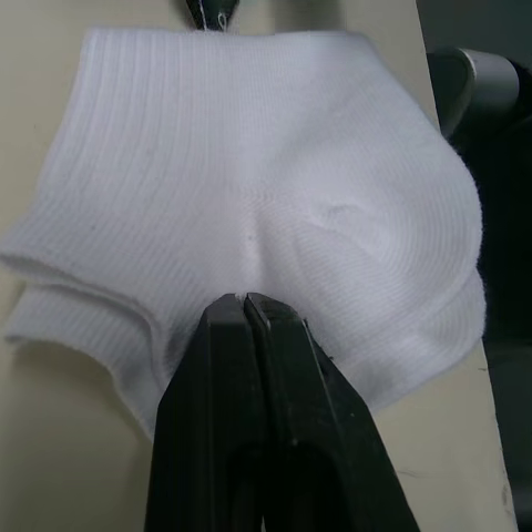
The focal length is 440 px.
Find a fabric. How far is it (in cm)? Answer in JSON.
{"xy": [220, 163], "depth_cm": 10.5}
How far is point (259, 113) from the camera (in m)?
0.11
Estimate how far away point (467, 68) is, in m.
0.31
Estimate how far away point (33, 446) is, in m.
0.09
